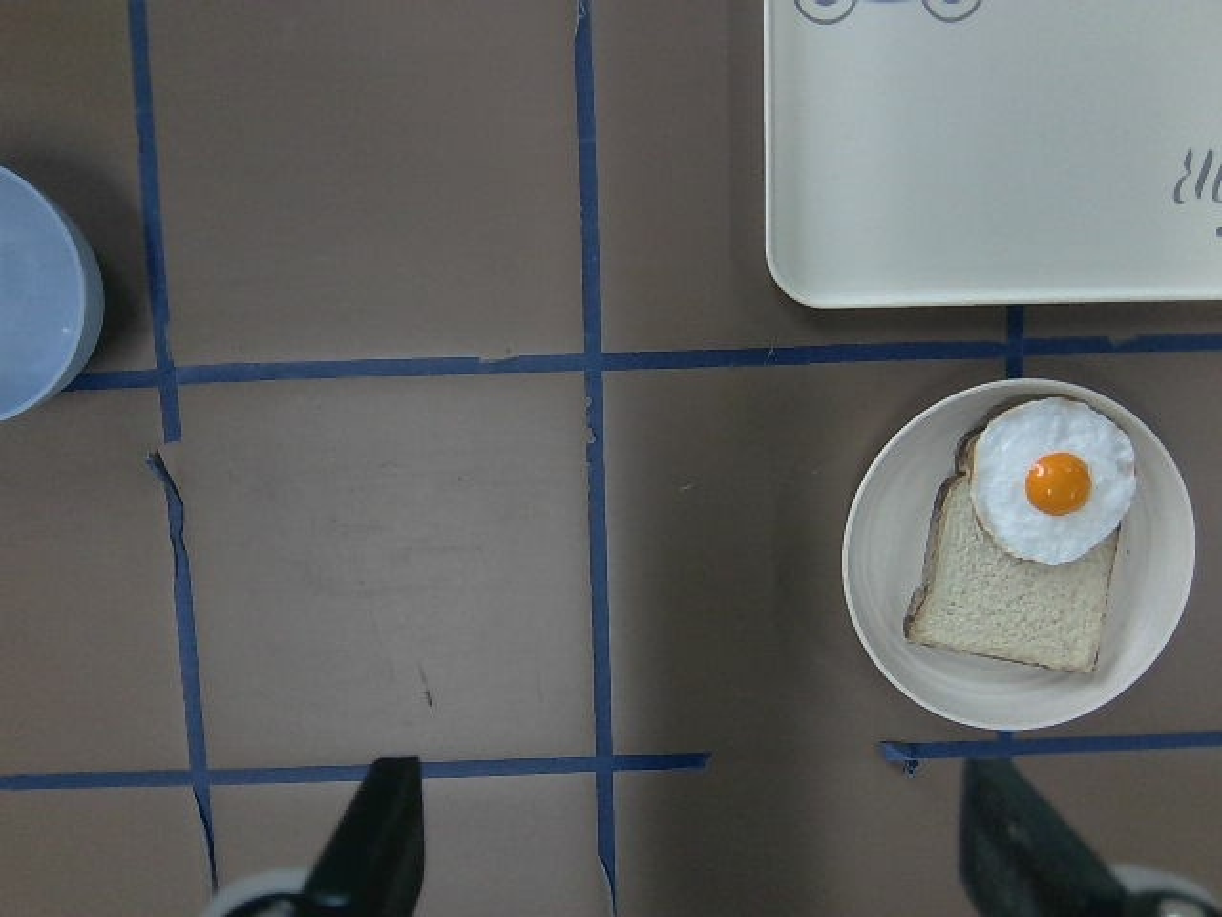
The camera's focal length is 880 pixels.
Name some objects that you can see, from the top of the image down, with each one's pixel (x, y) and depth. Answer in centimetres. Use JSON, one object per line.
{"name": "white tray", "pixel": [919, 151], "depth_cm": 49.3}
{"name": "light blue bowl", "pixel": [50, 279], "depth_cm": 49.4}
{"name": "fried egg", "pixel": [1053, 476], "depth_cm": 48.5}
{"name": "white plate", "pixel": [883, 543], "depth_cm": 51.5}
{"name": "bread slice", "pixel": [974, 597], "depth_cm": 50.4}

